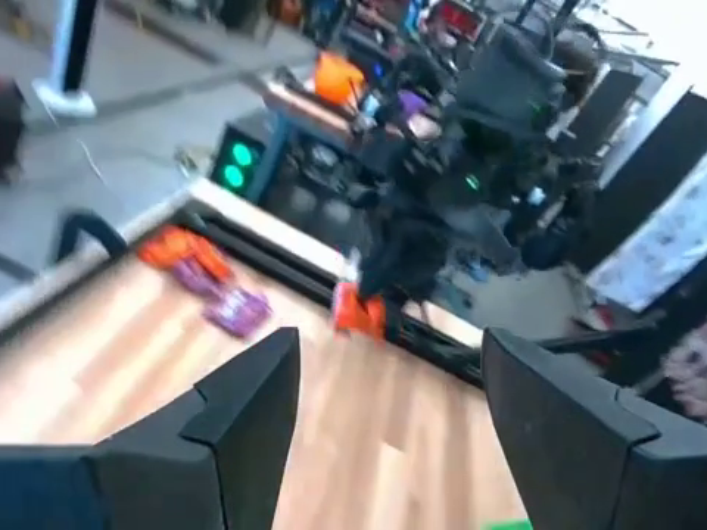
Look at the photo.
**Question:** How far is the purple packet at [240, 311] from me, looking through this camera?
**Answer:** 0.66 meters

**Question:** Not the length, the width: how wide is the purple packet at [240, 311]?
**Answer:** 0.07 meters

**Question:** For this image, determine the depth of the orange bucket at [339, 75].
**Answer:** 1.87 meters

